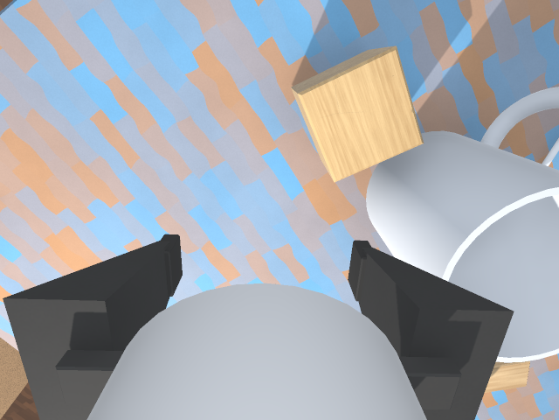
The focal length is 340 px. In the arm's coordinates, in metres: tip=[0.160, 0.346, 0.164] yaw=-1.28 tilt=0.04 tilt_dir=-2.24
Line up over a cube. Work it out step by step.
Cube: at (359, 112)
Spot straight below the gripper: (265, 183)
Error right in the picture ~ 0.044 m
Error up in the picture ~ 0.055 m
Picture right, in the arm's axes = (cos(yaw), sin(yaw)) = (cos(-1.28), sin(-1.28)) = (0.287, -0.958)
Picture up, in the arm's axes = (-sin(yaw), cos(yaw)) = (0.958, 0.287)
Move = error right * picture right + error up * picture up = 0.044 * (0.287, -0.958) + 0.055 * (0.958, 0.287) = (0.065, -0.026) m
New position = tip + move = (0.160, 0.346) + (0.065, -0.026) = (0.225, 0.320) m
Distance to move = sqrt(0.065**2 + (-0.026)**2) = 0.070 m
Lined up before the move (within 0.02 m)? 0.070 >= 0.02, so no
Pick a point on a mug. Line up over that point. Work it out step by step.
Mug: at (460, 203)
Spot straight below the gripper: (265, 183)
Error right in the picture ~ 0.079 m
Error up in the picture ~ 0.024 m (as if seen from straight overhead; perspective puts the point's pixel below the landing spot)
Picture right, in the arm's axes = (cos(yaw), sin(yaw)) = (cos(-1.28), sin(-1.28)) = (0.287, -0.958)
Picture up, in the arm's axes = (-sin(yaw), cos(yaw)) = (0.958, 0.287)
Move = error right * picture right + error up * picture up = 0.079 * (0.287, -0.958) + 0.024 * (0.958, 0.287) = (0.046, -0.069) m
New position = tip + move = (0.160, 0.346) + (0.046, -0.069) = (0.206, 0.277) m
Distance to move = sqrt(0.046**2 + (-0.069)**2) = 0.083 m
Lined up before the move (within 0.02 m)? 0.083 >= 0.02, so no
